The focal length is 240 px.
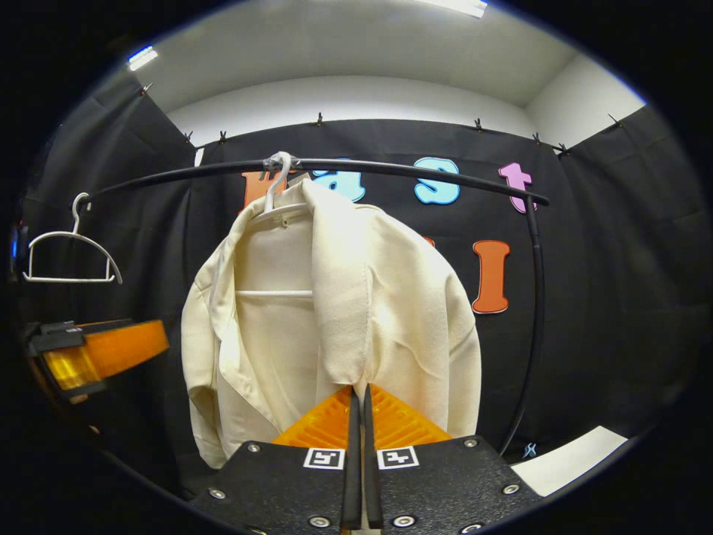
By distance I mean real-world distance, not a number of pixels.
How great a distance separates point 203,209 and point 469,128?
4.813 ft

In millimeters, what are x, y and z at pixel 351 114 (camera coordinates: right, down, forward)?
(-27, -1000, 1093)

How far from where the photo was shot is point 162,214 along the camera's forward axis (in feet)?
2.513

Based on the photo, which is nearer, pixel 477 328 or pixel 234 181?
pixel 477 328

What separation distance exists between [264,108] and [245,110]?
0.515ft

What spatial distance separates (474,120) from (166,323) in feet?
6.577

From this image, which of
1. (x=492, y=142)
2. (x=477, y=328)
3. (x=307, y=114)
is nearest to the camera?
(x=477, y=328)

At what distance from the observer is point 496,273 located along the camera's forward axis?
33.26 inches

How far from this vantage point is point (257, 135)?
1.071 metres

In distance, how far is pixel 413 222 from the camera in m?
0.916

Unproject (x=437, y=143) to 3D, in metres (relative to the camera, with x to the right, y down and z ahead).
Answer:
(0.398, -0.702, 0.977)

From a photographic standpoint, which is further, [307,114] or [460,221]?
[307,114]

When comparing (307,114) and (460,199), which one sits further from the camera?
(307,114)

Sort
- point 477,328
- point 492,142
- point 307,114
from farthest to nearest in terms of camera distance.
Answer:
point 307,114 > point 492,142 > point 477,328

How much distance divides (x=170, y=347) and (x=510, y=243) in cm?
154.2

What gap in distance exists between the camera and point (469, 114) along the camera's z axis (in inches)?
41.42

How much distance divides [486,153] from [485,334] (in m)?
0.976

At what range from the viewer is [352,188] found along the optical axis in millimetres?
990

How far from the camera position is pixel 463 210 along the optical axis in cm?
90.2

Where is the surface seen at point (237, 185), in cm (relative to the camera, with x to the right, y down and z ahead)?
(-59.9, -47.3, 102.1)

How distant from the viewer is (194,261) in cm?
91.2

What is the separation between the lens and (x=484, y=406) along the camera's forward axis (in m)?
0.730

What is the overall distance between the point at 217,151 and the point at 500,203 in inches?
60.10
